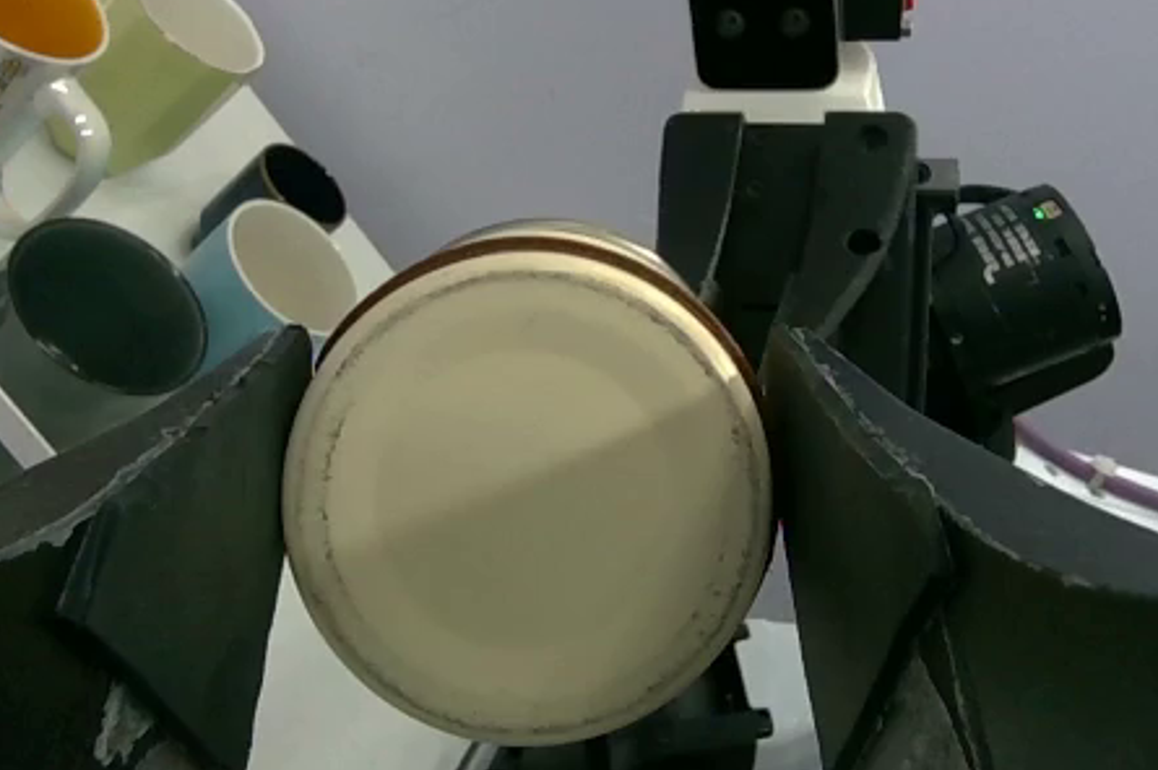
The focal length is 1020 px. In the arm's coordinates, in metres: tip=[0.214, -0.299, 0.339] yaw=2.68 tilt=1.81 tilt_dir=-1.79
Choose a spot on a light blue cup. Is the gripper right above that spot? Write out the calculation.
Light blue cup: pixel (277, 279)
Where the gripper would land: below the picture
Gap right in the picture: about 0.023 m
Gap up in the picture: about 0.331 m
Picture right, in the arm's axes = (cos(yaw), sin(yaw)) = (cos(2.68), sin(2.68)) = (-0.895, 0.445)
Picture up, in the arm's axes = (-sin(yaw), cos(yaw)) = (-0.445, -0.895)
Move = gap right * picture right + gap up * picture up = 0.023 * (-0.895, 0.445) + 0.331 * (-0.445, -0.895) = (-0.168, -0.286) m
New position = tip + move = (0.214, -0.299) + (-0.168, -0.286) = (0.046, -0.585) m
Length of the move = sqrt((-0.168)^2 + (-0.286)^2) = 0.332 m
Lined up (within 0.02 m)? 0.332 >= 0.02, so no
